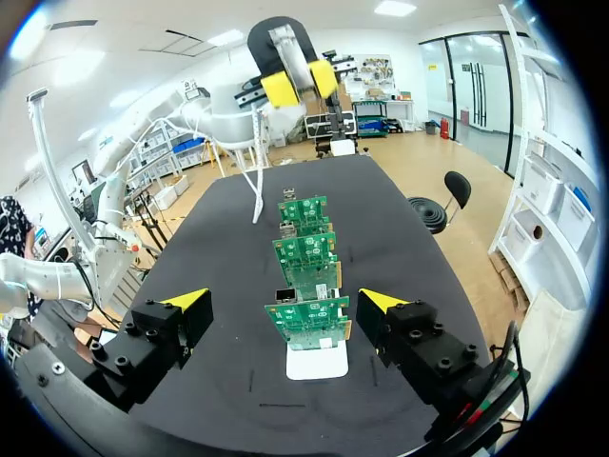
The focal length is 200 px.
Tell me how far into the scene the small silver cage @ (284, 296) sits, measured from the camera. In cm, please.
14.6cm.
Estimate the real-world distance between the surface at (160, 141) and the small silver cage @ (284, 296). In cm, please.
546.1cm.
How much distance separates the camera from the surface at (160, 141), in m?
3.943m.
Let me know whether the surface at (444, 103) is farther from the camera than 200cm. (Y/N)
Y.
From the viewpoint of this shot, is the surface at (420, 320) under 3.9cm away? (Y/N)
N.
